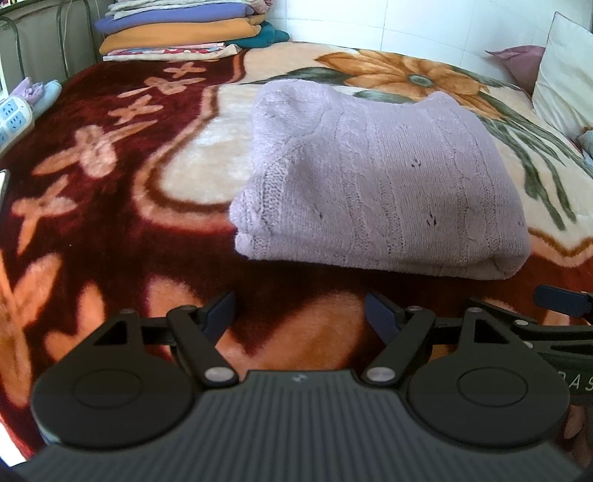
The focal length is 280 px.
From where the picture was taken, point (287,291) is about 0.166 metres away.
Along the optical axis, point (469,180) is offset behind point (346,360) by 0.024 metres.
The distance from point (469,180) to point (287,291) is 0.146 metres.
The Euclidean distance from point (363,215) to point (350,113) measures 0.119 metres.
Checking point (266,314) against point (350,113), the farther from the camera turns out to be point (350,113).
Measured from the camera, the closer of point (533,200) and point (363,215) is point (363,215).
